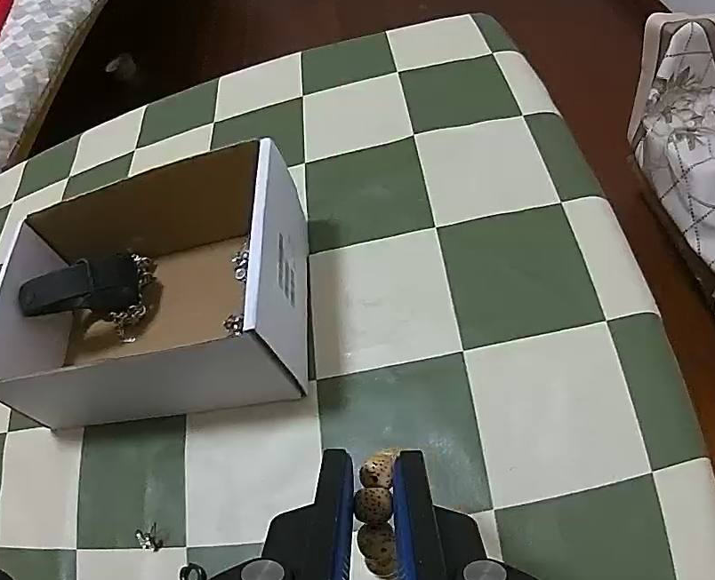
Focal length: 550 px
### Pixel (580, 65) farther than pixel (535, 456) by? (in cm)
About 78.9 centimetres

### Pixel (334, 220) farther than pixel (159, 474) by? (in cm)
About 6.2 centimetres

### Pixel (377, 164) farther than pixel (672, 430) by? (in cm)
About 13.0 centimetres

